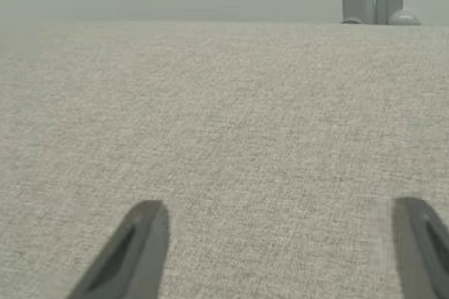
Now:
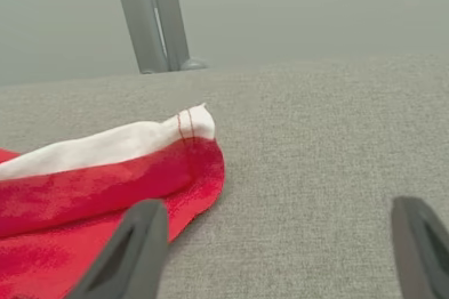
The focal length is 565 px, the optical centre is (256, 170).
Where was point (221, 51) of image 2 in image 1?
[442, 7]
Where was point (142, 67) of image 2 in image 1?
[346, 15]
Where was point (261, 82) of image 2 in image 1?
out of view
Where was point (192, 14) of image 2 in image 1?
out of view
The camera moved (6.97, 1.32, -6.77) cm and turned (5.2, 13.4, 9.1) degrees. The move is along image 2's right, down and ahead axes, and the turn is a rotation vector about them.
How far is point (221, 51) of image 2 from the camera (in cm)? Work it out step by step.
In image 1: (442, 7)
Lens distortion: small
With the camera's turn undone = (442, 7) rotated by (-5.2, -13.4, -9.1) degrees = (280, 51)
Shift in x = 280 - 221 = 59 px
Pixels from centre = 280 - 256 = 24 px
Depth = (focal length * move right - pixels from centre * move ahead) / shift = (565 * 6.97 - 24 * (-6.77)) / 59 = (3938.05 - (-162.48)) / 59 = 4100.53 / 59 = 69.5 cm
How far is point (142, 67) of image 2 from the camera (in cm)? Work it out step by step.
In image 1: (346, 15)
Lens distortion: small
With the camera's turn undone = (346, 15) rotated by (-5.2, -13.4, -9.1) degrees = (192, 68)
Shift in x = 192 - 142 = 50 px
Pixels from centre = 192 - 256 = -64 px
Depth = (focal length * move right - pixels from centre * move ahead) / shift = (565 * 6.97 - (-64) * (-6.77)) / 50 = (3938.05 - 433.28) / 50 = 3504.77 / 50 = 70.1 cm
